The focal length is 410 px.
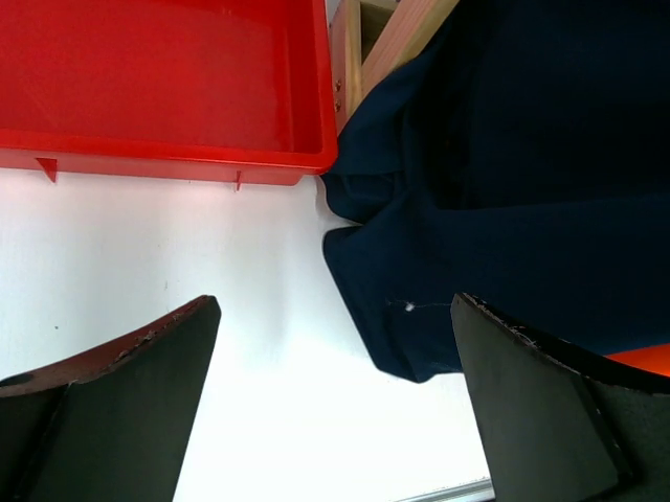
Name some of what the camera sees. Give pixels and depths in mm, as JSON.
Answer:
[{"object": "navy shorts", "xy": [503, 188], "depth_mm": 290}]

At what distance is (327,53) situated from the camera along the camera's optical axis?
1.242 ft

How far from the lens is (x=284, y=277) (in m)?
0.38

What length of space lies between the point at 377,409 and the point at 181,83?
36.5 cm

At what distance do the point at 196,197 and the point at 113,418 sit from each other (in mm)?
318

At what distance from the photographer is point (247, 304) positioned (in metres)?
0.36

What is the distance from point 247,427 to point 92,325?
0.15m

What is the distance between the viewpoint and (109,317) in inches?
12.89

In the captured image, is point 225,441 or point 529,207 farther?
point 225,441

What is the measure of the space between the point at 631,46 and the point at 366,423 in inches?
13.15

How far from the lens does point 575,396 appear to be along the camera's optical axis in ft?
0.24

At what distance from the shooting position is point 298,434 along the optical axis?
0.35m

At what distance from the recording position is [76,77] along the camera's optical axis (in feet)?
1.20

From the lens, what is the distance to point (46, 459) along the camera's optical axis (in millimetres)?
63

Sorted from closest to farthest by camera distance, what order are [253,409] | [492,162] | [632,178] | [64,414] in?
[64,414] → [632,178] → [492,162] → [253,409]

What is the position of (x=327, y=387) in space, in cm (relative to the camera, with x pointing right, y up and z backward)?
(-0.9, -12.3, -36.9)

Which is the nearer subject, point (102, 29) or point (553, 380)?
point (553, 380)

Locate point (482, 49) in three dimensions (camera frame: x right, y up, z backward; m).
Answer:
(0.106, 0.148, -0.296)
